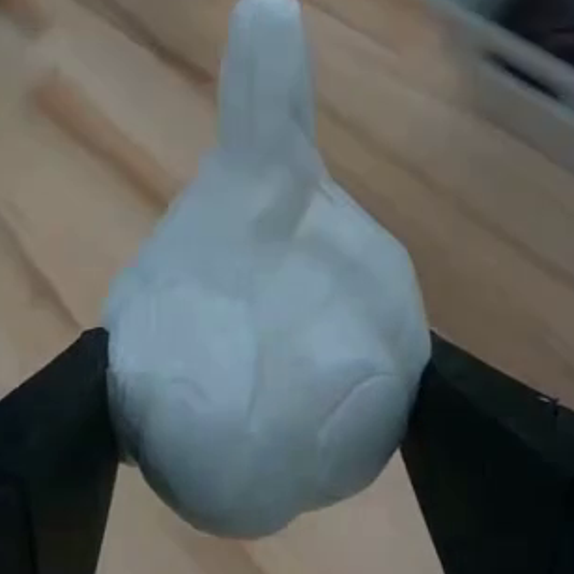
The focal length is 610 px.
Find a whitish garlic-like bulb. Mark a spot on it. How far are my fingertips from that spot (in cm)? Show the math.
Where the fingertips would meet: at (263, 353), depth ~ 10.9 cm
Whitish garlic-like bulb: at (258, 367), depth ~ 8.2 cm
Ahead = object depth - fingertip depth = 8.2 - 10.9 = -2.7 cm
Right of the fingertips ~ -0.3 cm
Down from the fingertips ~ -0.3 cm
Straight-line distance = sqrt(ahead**2 + right**2 + down**2) = sqrt((-2.7)**2 + (-0.3)**2 + (-0.3)**2) = 2.7 cm
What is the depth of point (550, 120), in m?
0.202
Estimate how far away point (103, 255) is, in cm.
33.4
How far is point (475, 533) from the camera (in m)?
0.077
